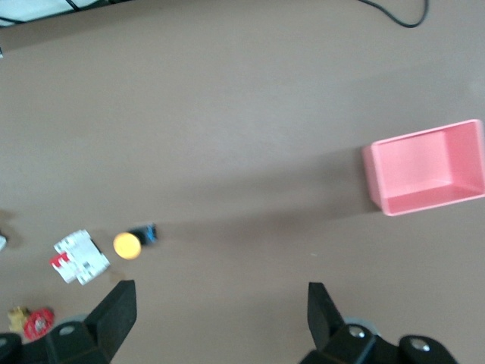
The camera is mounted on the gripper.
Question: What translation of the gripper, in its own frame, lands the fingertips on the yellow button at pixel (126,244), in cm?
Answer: It's 16.4 cm left, 6.5 cm down and 27.3 cm forward.

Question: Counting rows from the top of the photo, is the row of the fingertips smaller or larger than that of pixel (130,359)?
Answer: The row number is smaller for the fingertips.

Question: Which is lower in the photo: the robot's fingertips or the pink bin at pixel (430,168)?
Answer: In the photo, the robot's fingertips appear lower than the pink bin at pixel (430,168).

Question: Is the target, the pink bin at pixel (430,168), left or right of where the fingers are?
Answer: Confirmed: right.

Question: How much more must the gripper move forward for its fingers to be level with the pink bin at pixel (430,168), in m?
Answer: 0.315 m in the pointing direction.

